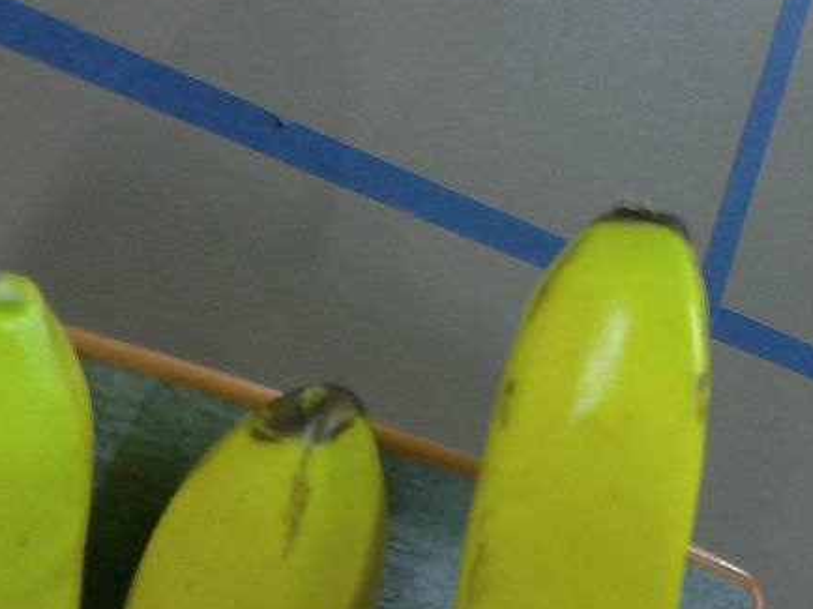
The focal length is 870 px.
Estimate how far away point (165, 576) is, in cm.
12.4
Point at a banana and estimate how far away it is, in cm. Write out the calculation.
Pixel: (579, 523)
Endpoints: (482, 469), (695, 500)
Size in the image = √((695 - 482)² + (500 - 469)²) = 215 px
Physical size ≈ 3.2 cm
Depth = focal length · physical size / size in the image = 870 · 3.2 / 215 = 12.9 cm
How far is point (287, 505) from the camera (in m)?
0.126
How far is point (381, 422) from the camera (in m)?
0.221
